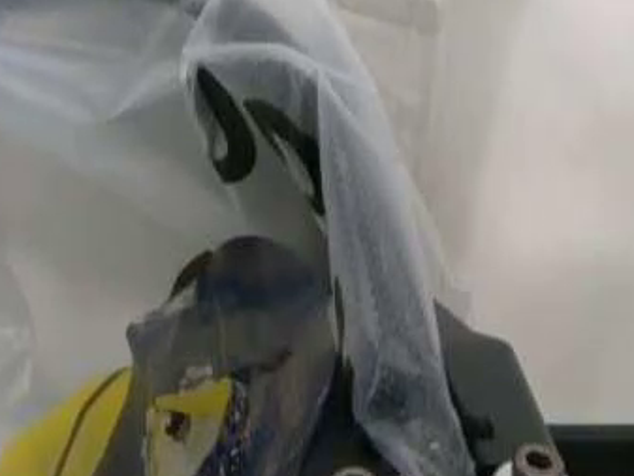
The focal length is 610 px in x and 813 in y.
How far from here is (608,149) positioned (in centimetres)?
37.4

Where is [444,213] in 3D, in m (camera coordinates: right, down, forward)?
(0.084, -0.011, 0.405)

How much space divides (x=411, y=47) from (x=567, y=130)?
0.359 feet

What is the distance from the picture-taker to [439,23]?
1.070 feet

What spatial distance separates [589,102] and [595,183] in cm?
4.4

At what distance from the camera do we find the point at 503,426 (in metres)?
0.10

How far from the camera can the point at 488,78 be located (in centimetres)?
36.2

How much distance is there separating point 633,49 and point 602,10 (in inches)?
1.05

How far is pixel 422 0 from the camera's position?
0.32m

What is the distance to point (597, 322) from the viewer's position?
43.5 cm

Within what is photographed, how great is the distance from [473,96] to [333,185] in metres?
0.28

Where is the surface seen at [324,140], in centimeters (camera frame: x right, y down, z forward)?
(0.1, -1.2, 10.3)

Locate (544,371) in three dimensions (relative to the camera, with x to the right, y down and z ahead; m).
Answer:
(0.174, 0.077, 0.460)

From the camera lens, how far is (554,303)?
431 millimetres

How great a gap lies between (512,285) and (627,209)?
81mm

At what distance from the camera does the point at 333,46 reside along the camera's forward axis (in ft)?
0.37

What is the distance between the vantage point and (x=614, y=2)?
13.24 inches
